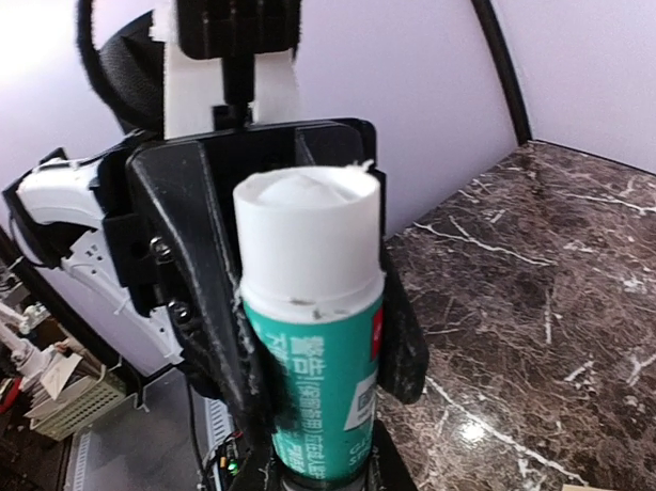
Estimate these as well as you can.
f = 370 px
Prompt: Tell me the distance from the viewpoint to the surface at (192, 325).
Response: Approximately 9.9 cm.

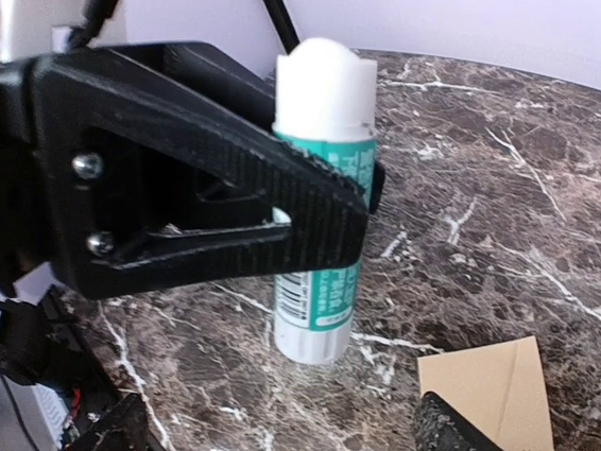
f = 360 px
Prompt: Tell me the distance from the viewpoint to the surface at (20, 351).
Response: Approximately 29.4 cm.

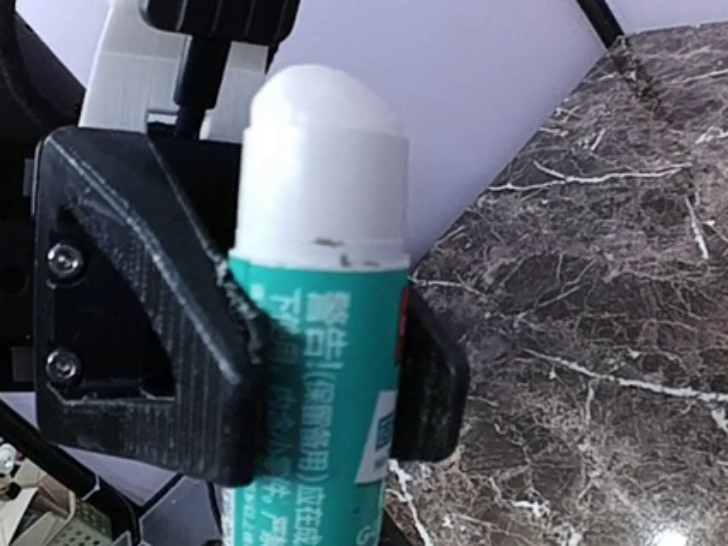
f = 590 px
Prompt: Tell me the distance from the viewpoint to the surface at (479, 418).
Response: Approximately 47.7 cm.

